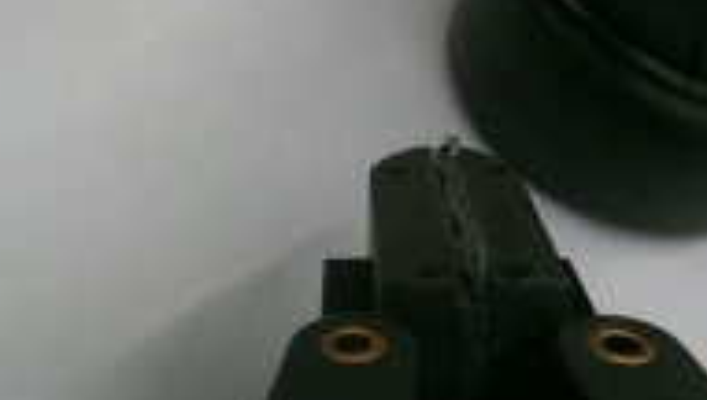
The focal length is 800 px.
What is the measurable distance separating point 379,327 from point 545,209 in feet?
0.305

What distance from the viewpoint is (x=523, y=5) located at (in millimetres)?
139

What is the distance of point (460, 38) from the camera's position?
0.544 ft

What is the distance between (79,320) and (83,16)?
68mm

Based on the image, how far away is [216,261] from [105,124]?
38 mm

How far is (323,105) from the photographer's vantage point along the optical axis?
0.167 meters

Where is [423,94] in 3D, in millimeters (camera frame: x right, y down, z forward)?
(15, -23, 170)

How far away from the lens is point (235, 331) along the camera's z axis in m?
0.145

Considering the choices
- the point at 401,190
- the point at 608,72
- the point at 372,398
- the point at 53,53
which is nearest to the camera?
the point at 372,398

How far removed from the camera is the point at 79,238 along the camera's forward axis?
150 millimetres

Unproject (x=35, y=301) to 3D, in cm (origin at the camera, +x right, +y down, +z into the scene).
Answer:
(-5.6, 1.8, 14.4)

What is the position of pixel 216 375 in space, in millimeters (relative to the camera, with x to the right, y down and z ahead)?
(-24, 30, 141)

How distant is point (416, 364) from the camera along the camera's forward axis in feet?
0.231

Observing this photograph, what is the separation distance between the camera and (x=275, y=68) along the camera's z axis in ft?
0.558

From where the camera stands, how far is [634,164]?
14.2cm

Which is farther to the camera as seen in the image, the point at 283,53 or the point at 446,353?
the point at 283,53

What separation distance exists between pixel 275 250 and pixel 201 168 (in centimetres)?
2.3

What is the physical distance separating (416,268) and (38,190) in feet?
0.322

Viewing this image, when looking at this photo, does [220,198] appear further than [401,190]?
Yes

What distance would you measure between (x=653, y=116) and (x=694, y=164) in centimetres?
1.3

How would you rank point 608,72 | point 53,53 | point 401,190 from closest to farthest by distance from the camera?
point 401,190, point 608,72, point 53,53

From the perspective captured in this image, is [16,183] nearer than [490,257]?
No

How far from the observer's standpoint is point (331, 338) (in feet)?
0.245
